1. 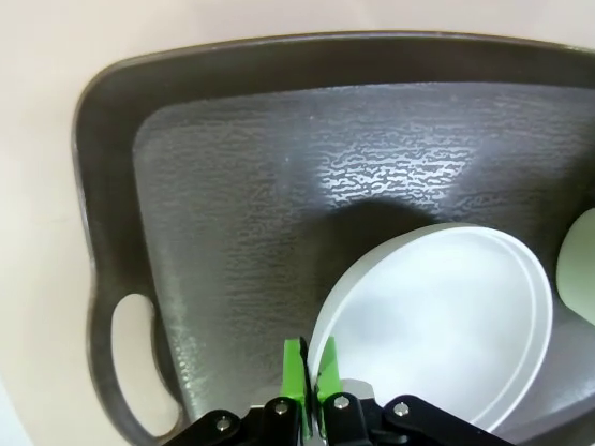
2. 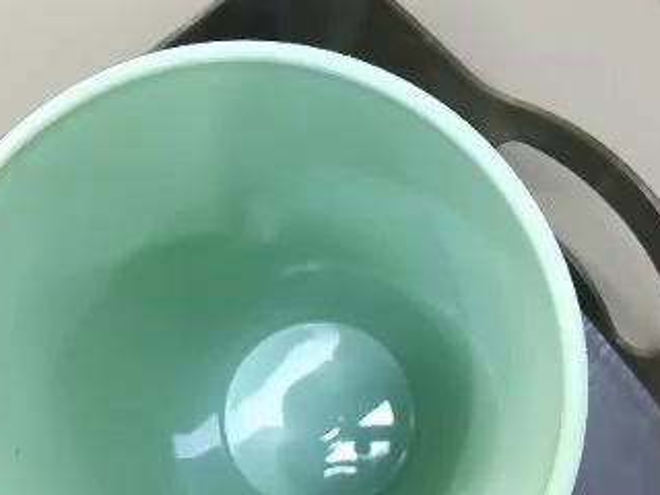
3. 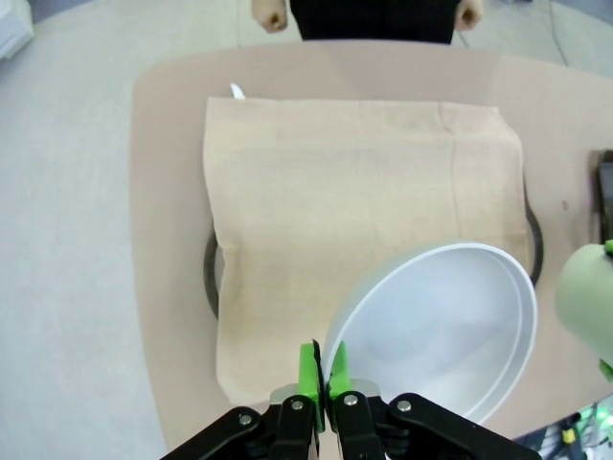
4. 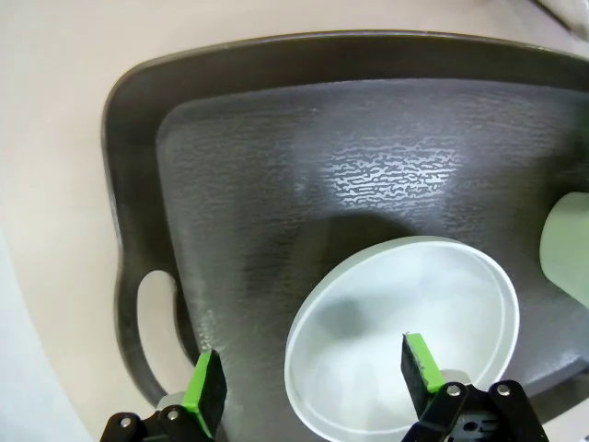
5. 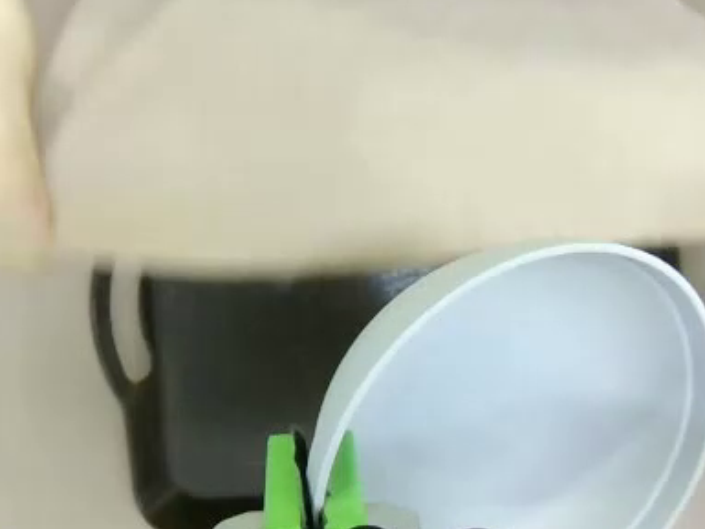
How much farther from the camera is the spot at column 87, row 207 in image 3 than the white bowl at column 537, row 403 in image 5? 951 millimetres
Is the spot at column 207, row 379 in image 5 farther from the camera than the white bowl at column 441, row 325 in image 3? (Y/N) Y
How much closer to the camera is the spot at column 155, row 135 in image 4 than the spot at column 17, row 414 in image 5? 228 millimetres
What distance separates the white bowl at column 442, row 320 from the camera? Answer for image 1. 173 millimetres
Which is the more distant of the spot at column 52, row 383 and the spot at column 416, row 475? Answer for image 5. the spot at column 52, row 383
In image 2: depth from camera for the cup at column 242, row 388 188 millimetres
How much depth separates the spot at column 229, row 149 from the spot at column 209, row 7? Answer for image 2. 156 millimetres
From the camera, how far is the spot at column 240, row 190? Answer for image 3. 402 millimetres
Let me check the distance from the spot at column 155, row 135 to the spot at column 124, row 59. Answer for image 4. 49 millimetres
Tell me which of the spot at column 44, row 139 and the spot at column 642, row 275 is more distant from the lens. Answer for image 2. the spot at column 642, row 275
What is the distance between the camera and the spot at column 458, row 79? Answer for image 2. 274 millimetres
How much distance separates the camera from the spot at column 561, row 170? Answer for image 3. 476 millimetres
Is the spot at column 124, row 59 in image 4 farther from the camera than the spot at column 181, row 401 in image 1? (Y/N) N
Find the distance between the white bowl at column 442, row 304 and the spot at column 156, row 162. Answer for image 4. 172 millimetres
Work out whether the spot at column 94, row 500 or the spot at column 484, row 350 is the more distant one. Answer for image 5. the spot at column 94, row 500
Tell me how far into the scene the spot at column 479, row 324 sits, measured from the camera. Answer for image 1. 173 millimetres
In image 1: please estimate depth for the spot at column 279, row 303 192 millimetres
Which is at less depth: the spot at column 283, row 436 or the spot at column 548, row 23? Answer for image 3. the spot at column 283, row 436
